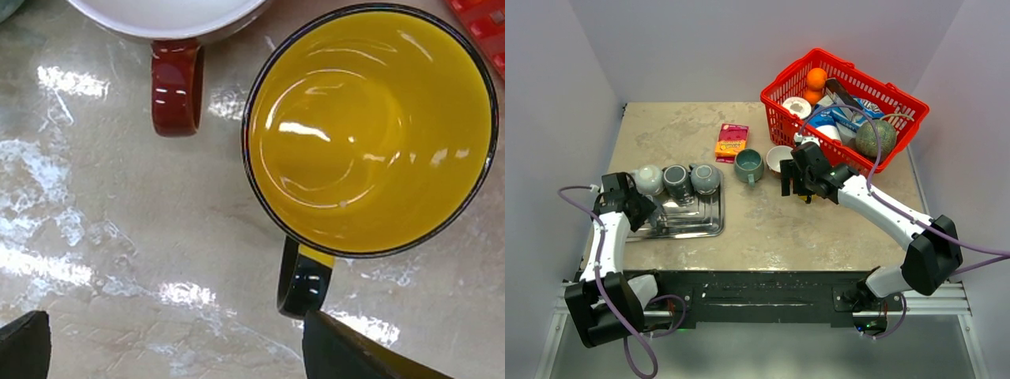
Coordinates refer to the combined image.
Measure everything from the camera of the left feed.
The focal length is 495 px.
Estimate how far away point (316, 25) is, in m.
0.168
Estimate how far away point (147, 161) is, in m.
0.270
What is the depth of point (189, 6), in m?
0.247
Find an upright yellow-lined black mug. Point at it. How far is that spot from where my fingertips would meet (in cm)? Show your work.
Where the fingertips would meet: at (175, 322), depth ≈ 14.9 cm
Upright yellow-lined black mug: at (371, 130), depth ≈ 24.4 cm
Forward = object depth - fingertip depth = 24.4 - 14.9 = 9.5 cm
Right of the fingertips ≈ 9.6 cm
Down from the fingertips ≈ -8.4 cm
Straight-line distance = √(forward² + right² + down²) = √(9.5² + 9.6² + (-8.4)²) = 15.9 cm
